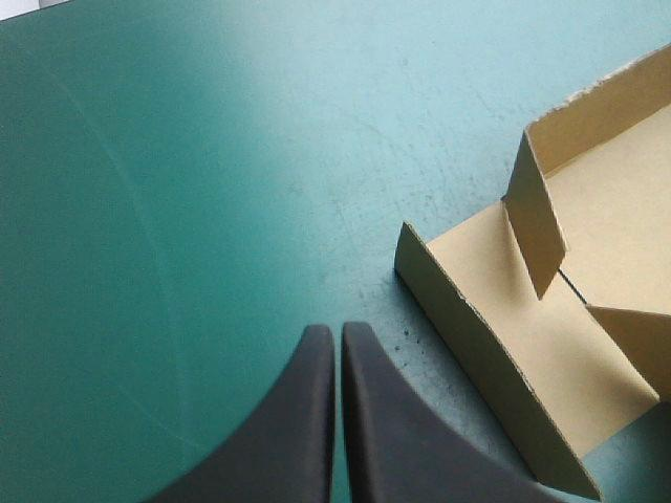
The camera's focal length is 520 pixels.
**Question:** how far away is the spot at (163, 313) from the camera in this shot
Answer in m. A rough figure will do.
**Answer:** 0.40 m

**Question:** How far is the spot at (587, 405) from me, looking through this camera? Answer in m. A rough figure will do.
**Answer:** 0.36 m

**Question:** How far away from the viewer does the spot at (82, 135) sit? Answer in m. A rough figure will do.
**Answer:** 0.47 m

